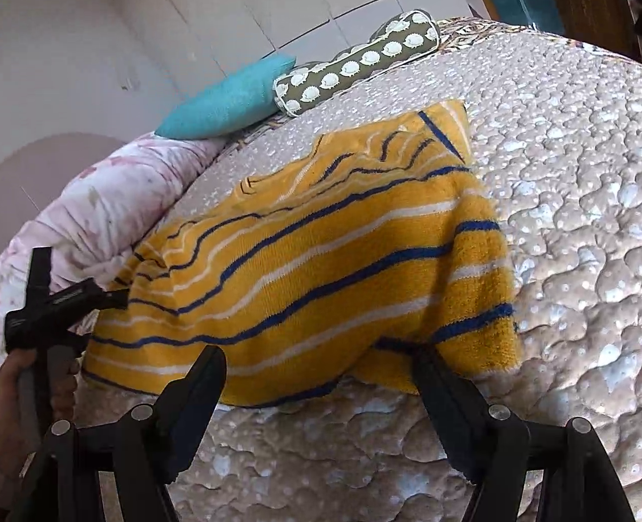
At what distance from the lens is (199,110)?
0.706 metres

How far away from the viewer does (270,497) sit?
104 millimetres

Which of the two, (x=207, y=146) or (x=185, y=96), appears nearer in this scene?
(x=207, y=146)

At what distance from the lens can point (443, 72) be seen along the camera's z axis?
1.262 ft

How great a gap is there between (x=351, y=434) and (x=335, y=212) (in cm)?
10.4

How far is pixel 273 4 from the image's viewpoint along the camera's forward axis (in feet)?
4.869

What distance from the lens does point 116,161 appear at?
2.043 ft

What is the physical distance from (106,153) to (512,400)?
198.4cm

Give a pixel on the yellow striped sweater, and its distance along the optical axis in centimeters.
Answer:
[314,262], 14.6 centimeters

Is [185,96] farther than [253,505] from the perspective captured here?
Yes

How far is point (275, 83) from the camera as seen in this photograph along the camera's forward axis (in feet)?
2.078

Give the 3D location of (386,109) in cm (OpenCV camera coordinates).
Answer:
(8.8, -20.2, 37.2)

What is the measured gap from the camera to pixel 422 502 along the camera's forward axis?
7.8 cm

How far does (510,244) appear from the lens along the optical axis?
133 mm

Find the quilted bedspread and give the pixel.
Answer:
(601, 232)

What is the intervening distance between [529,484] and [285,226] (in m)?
0.162

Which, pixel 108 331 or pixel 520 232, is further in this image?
pixel 108 331

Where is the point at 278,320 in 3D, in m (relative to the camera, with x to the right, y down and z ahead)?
(-0.020, 0.028, 0.145)

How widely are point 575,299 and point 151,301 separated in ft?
0.934
